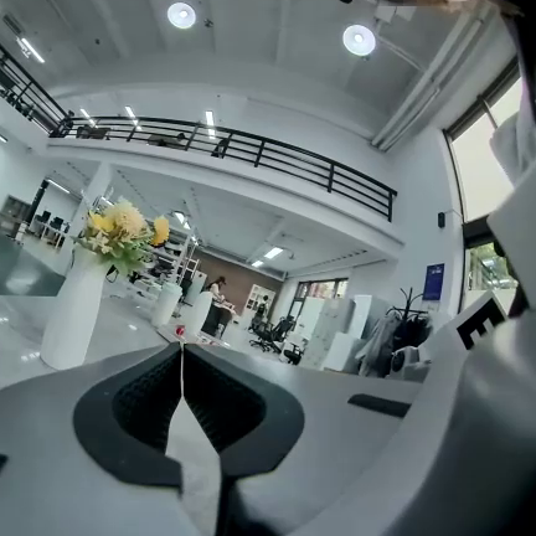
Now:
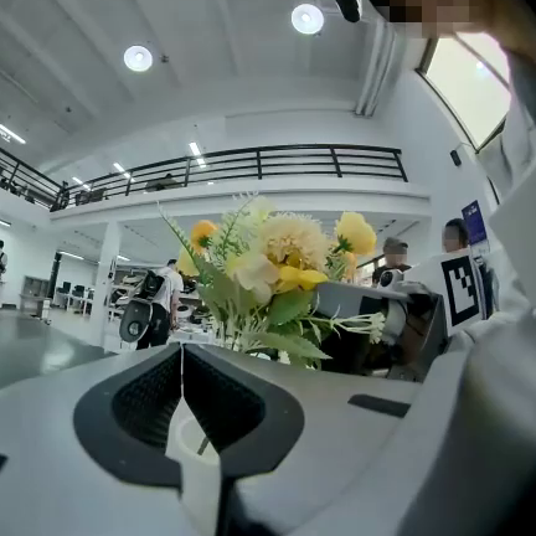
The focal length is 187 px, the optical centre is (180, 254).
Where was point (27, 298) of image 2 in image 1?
[6, 217]
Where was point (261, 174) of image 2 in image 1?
[258, 163]
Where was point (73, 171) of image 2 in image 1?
[83, 103]
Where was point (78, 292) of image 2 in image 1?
[56, 224]
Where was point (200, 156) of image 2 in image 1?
[212, 127]
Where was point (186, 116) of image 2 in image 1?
[211, 84]
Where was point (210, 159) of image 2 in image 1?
[219, 133]
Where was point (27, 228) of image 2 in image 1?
[22, 149]
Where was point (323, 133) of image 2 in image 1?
[332, 148]
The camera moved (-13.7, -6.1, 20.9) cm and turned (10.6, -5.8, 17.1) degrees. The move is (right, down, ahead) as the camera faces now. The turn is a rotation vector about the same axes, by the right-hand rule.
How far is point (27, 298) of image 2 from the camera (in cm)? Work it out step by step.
In image 1: (6, 217)
Lens distortion: too large to triangulate
Estimated depth: about 462.0 cm
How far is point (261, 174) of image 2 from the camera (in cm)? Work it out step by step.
In image 1: (258, 163)
Lens distortion: too large to triangulate
Estimated depth: about 280.4 cm
